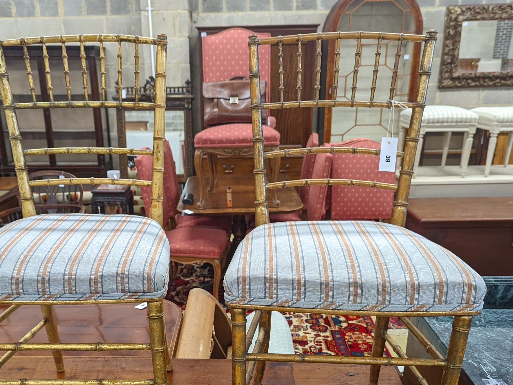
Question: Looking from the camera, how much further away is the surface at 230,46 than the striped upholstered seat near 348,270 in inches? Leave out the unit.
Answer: 104.0

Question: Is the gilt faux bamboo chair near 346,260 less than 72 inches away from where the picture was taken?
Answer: yes

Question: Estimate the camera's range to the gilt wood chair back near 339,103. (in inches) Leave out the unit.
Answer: 51.0

